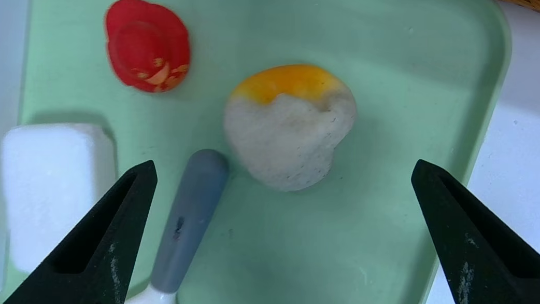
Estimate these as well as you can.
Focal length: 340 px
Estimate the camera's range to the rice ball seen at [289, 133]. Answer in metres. approx. 0.148 metres
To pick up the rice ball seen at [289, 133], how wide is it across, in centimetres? approx. 5.6 centimetres
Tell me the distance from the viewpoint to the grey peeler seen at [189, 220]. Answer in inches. approx. 7.3 inches
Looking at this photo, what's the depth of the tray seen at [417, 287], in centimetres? approx. 18.5 centimetres
